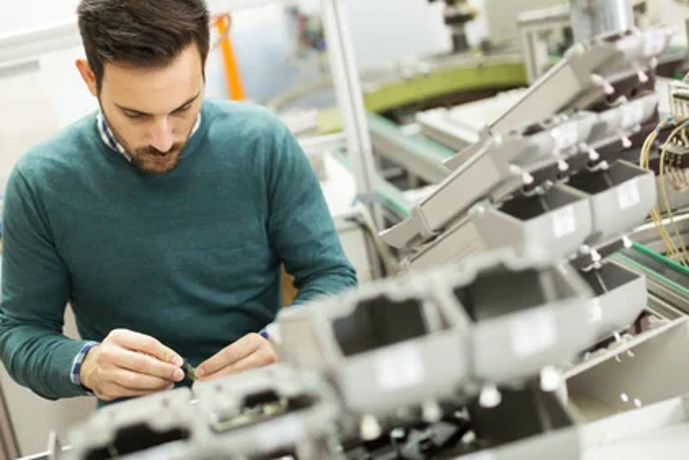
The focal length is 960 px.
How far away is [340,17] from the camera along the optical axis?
241 centimetres

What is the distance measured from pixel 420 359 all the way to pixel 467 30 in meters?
4.60

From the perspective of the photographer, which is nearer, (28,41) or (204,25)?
(204,25)

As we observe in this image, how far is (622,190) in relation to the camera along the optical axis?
1.07 m

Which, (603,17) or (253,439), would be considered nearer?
(253,439)

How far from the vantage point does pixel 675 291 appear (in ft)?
5.63

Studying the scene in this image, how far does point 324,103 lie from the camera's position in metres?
4.81

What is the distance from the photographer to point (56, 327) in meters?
1.67

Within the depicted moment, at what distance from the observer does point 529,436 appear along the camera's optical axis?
0.87 metres

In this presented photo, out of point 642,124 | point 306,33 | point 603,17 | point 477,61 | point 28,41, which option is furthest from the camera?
point 306,33

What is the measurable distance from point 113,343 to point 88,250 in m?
0.35

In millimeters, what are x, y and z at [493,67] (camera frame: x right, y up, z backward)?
(602, 657, -3908)

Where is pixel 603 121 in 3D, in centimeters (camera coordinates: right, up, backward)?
(28, 12, -107)

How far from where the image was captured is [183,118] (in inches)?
60.6

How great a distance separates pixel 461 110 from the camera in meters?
3.12

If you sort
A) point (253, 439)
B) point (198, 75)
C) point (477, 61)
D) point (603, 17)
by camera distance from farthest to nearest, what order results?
point (477, 61) > point (603, 17) > point (198, 75) > point (253, 439)

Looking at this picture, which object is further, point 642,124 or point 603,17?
point 603,17

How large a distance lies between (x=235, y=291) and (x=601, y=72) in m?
0.88

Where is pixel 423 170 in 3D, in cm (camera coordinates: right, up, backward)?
(23, 18, -285)

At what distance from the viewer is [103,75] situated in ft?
4.86

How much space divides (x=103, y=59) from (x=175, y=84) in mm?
119

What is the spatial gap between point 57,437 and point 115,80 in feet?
2.31

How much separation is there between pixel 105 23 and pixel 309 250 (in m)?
0.54
